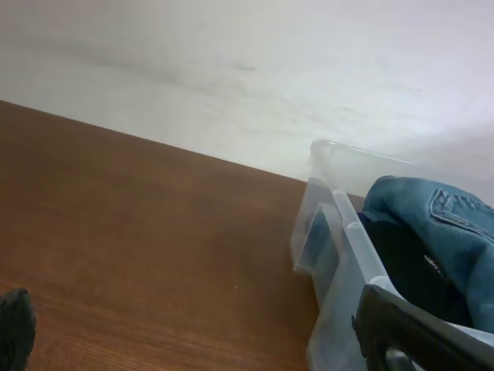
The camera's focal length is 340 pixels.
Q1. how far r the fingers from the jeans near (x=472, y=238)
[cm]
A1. ~23.3 cm

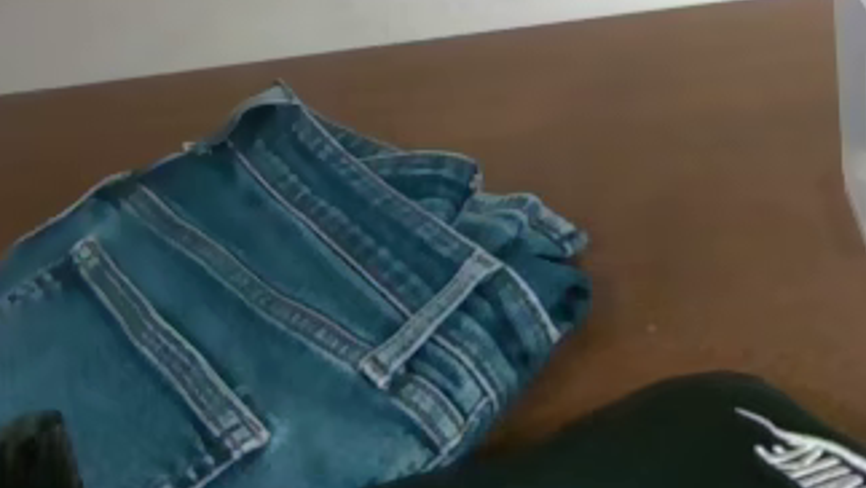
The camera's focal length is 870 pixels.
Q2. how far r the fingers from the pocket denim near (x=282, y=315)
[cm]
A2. ~25.2 cm

